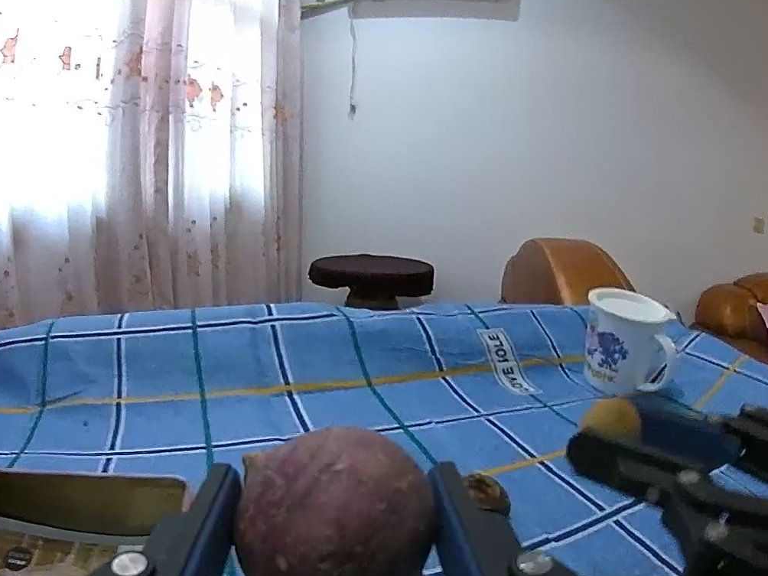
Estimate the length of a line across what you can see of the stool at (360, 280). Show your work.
True span ≈ 59.4 cm
Edge pixels: (308, 277), (433, 286)
Span in pixels = √((433 − 308)² + (286 − 277)²) = 125 px
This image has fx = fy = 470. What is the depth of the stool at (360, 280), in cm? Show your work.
Distance = focal length × true span / span in pixels = 470 × 59.4 / 125 = 223.3 cm
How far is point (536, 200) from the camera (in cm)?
231.4
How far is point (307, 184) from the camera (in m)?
2.599
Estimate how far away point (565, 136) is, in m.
2.148
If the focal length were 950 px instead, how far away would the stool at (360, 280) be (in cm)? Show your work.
Distance = focal length × true span / span in pixels = 950 × 59.4 / 125 = 451.4 cm
